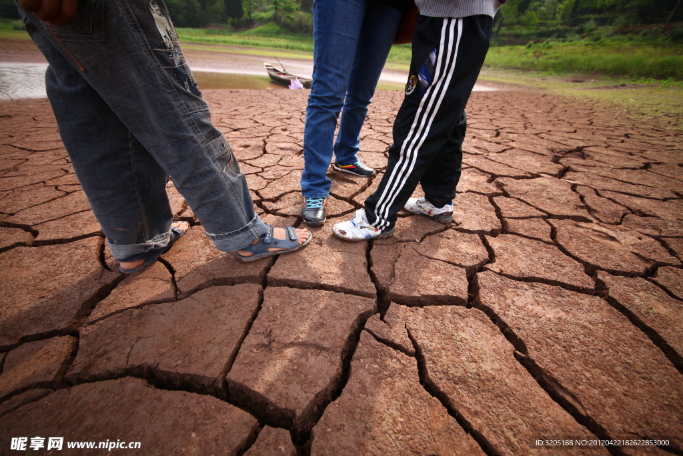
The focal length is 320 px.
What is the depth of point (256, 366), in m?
0.78
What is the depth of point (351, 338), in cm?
85.8
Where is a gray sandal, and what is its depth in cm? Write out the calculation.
Position in the image: (274, 243)
Edge pixels: (237, 256), (312, 234)
Span in pixels = sqrt((312 - 237)**2 + (256 - 234)**2) = 78 px
Real span ~ 26.4 cm
Depth = focal length * real span / span in pixels = 320 * 26.4 / 78 = 108.3 cm
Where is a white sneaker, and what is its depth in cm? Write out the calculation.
Position in the image: (359, 229)
Edge pixels: (332, 227), (393, 231)
Span in pixels = sqrt((393 - 332)**2 + (231 - 227)**2) = 61 px
Real span ~ 23.0 cm
Depth = focal length * real span / span in pixels = 320 * 23.0 / 61 = 120.7 cm
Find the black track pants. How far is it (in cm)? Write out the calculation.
Position in the image: (431, 115)
Edge pixels: (390, 226), (465, 17)
Span in pixels = sqrt((465 - 390)**2 + (226 - 17)**2) = 222 px
Real span ~ 67.3 cm
Depth = focal length * real span / span in pixels = 320 * 67.3 / 222 = 97.0 cm
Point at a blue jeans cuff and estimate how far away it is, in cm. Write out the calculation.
Position in the image: (239, 236)
Edge pixels: (215, 245), (267, 225)
Span in pixels = sqrt((267 - 215)**2 + (245 - 225)**2) = 56 px
Real span ~ 17.3 cm
Depth = focal length * real span / span in pixels = 320 * 17.3 / 56 = 98.9 cm
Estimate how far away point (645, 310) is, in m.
0.94
